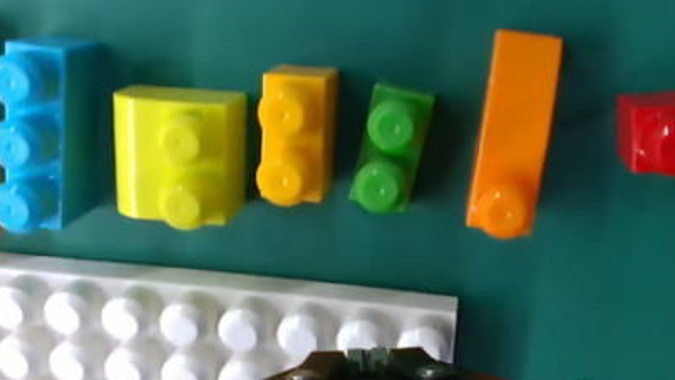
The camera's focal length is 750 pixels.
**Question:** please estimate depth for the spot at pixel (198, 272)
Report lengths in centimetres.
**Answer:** 43.5

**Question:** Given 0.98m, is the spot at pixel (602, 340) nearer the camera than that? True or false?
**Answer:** True.

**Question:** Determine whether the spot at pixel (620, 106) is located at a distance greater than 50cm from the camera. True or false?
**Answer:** False.

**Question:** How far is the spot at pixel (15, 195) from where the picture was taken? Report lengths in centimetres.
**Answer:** 37.6

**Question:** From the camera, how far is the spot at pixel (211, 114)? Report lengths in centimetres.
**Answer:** 37.0

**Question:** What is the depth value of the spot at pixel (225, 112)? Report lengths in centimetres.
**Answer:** 37.3

